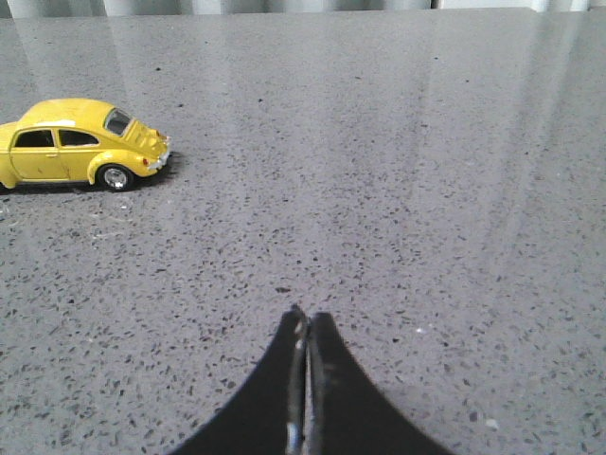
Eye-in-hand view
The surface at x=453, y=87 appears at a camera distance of 37 centimeters.
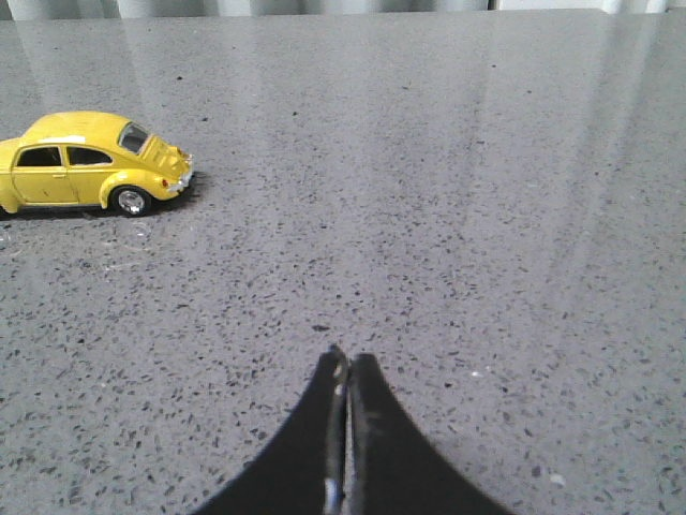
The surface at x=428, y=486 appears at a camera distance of 7 centimeters.
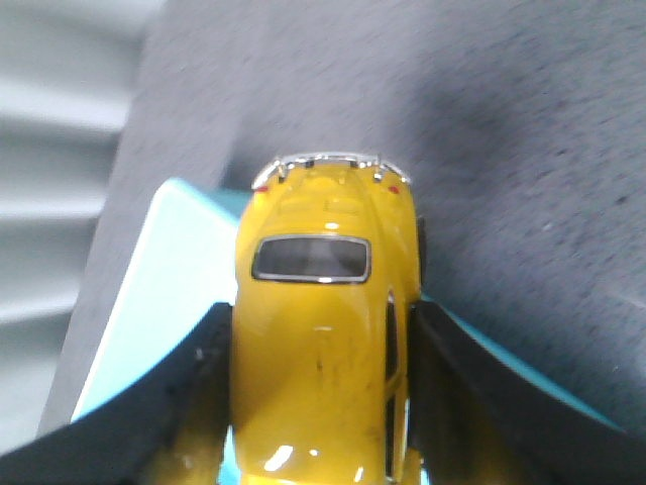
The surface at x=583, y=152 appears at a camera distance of 28 centimeters.
